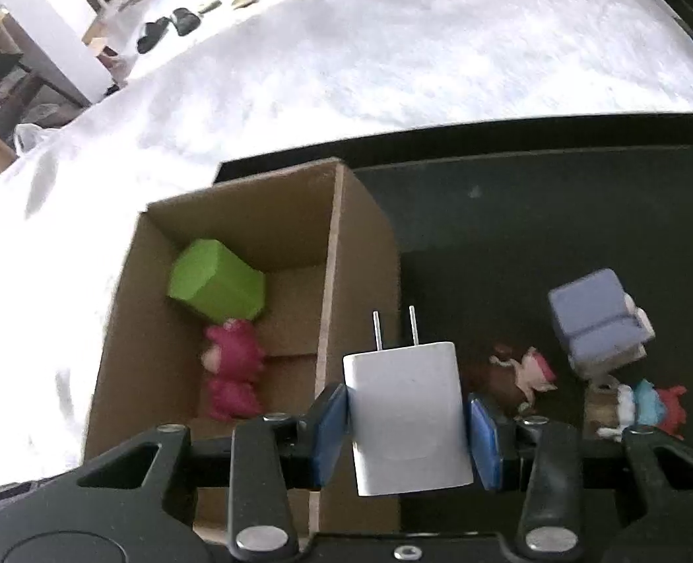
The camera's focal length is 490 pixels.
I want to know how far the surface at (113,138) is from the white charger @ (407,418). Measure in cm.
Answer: 66.4 cm.
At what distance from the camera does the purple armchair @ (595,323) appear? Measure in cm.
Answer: 21.6 cm.
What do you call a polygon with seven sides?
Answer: A heptagon
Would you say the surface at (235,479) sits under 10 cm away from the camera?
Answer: Yes.
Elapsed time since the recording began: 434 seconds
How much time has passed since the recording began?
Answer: 434 seconds have passed since the recording began.
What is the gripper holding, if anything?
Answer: A white two-pronged charger
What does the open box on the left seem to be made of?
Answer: It seems to be made of brown cardboard.
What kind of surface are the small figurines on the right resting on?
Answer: A flat black surface
